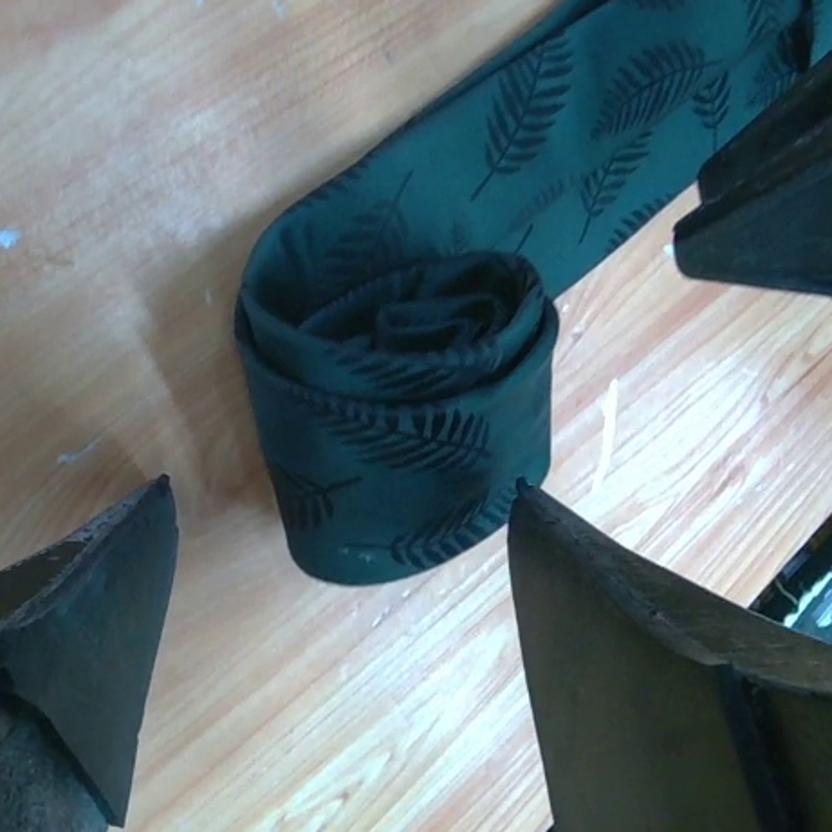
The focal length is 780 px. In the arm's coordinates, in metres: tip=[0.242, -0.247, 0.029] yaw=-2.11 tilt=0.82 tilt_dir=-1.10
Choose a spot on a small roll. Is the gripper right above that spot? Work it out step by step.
Small roll: pixel (403, 408)
Where the gripper would land: (342, 497)
Offset right in the image ≈ 0.001 m
Offset up in the image ≈ 0.020 m
Image right, in the arm's axes = (cos(yaw), sin(yaw)) = (cos(-2.11), sin(-2.11)) = (-0.513, -0.858)
Image up, in the arm's axes = (-sin(yaw), cos(yaw)) = (0.858, -0.513)
Move = offset right × image right + offset up × image up = 0.001 × (-0.513, -0.858) + 0.020 × (0.858, -0.513) = (0.017, -0.011) m
New position = tip + move = (0.242, -0.247) + (0.017, -0.011) = (0.259, -0.258) m
Length of the move = √(0.017² + (-0.011)²) = 0.02025 m
Lined up (within 0.02 m)? 0.02025 ≥ 0.02, so no
